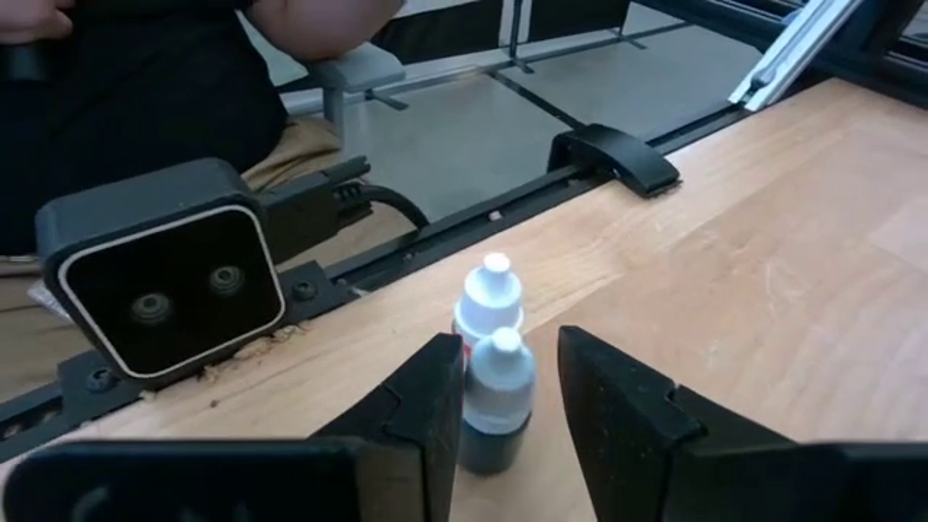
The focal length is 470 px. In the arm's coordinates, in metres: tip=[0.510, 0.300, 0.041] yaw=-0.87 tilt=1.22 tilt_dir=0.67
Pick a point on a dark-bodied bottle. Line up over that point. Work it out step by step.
Dark-bodied bottle: pixel (496, 421)
Spot straight below the gripper: (511, 341)
Error right in the image ≈ -0.003 m
Error up in the image ≈ -0.012 m
Image right, in the arm's axes = (cos(yaw), sin(yaw)) = (cos(-0.87), sin(-0.87)) = (0.645, -0.764)
Image up, in the arm's axes = (-sin(yaw), cos(yaw)) = (0.764, 0.645)
Move = error right × image right + error up × image up = -0.003 × (0.645, -0.764) + (-0.012) × (0.764, 0.645) = (-0.011, -0.005) m
Target = tip + move = (0.510, 0.300) + (-0.011, -0.005) = (0.499, 0.295) m
Length of the move = √((-0.011)² + (-0.005)²) = 0.012 m
Lined up to begin with (within 0.02 m)? 0.012 < 0.02, so yes
